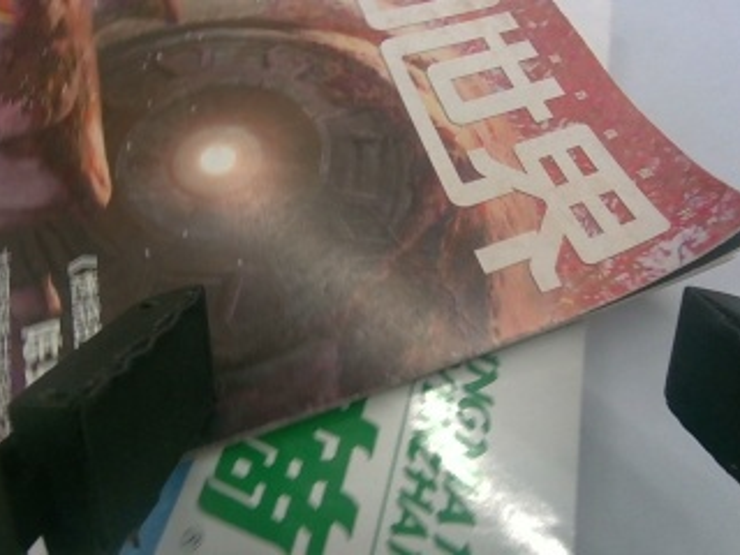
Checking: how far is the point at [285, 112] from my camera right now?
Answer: 11.8 cm
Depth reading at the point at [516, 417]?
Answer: 9.5 cm
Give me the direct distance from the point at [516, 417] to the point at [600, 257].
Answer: 3.9 cm
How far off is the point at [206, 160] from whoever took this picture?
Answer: 11.1 cm
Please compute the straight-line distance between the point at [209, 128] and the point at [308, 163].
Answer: 2.7 cm
